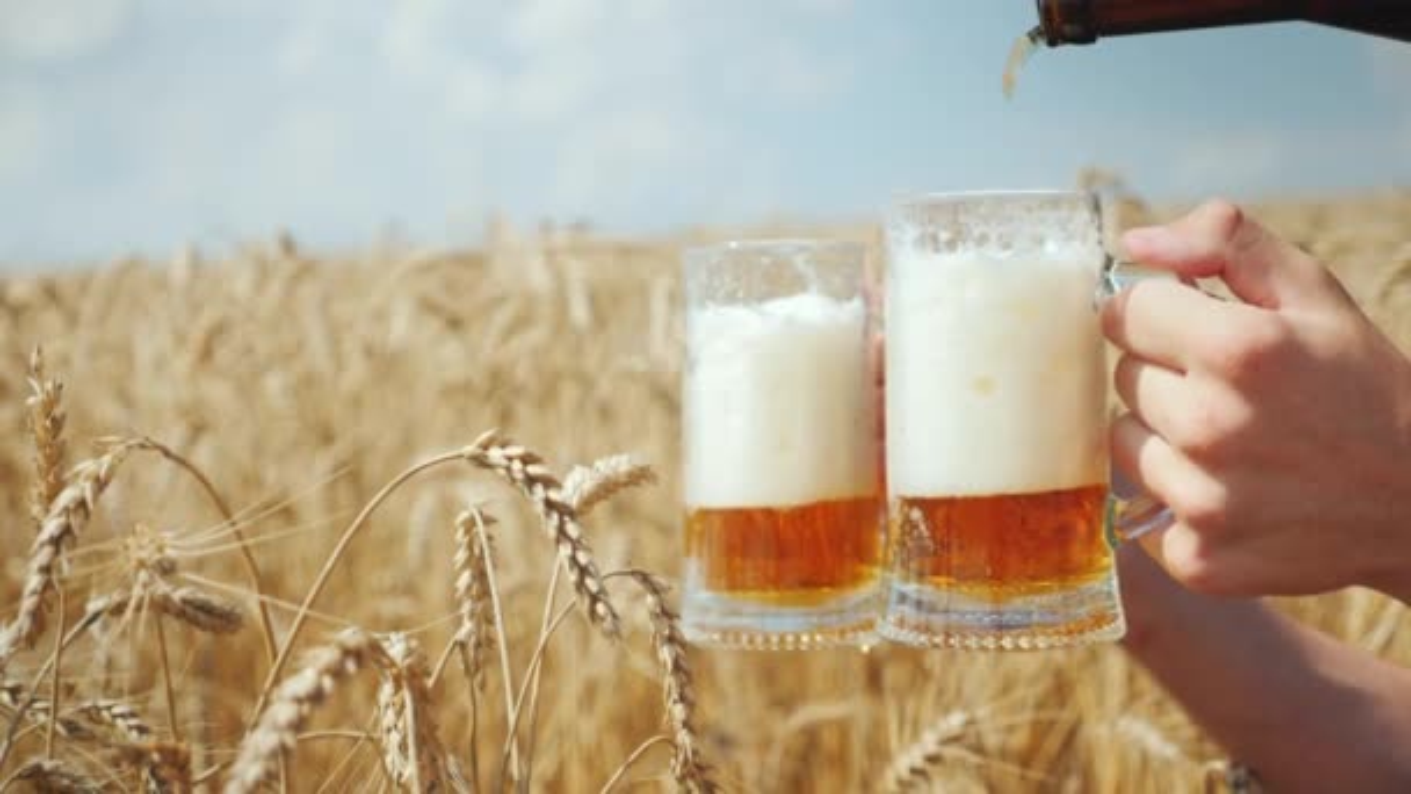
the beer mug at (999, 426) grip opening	7 cm
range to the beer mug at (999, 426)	71 cm
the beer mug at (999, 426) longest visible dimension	15 cm
